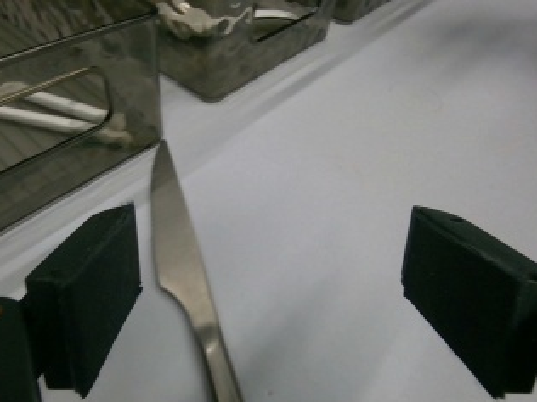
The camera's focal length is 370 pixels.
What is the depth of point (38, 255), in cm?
17.0
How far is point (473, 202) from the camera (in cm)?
21.5
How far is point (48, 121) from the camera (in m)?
0.216
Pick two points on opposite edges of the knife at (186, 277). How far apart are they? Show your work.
Real size ≈ 2.0 cm
Edge pixels: (160, 285), (205, 273)
Apparent size = sqrt((205 - 160)^2 + (285 - 273)^2) = 47 px
